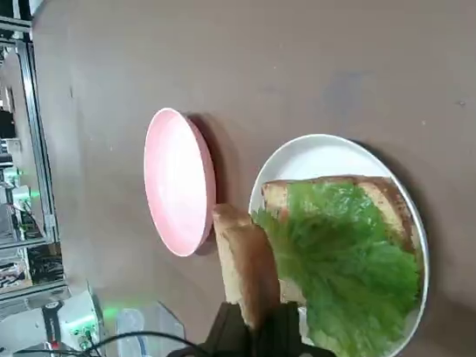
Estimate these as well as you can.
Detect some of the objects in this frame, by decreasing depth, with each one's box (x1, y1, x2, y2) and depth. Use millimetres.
- pink bowl: [144, 108, 216, 256], 487 mm
- toasted bread slice: [262, 176, 419, 252], 212 mm

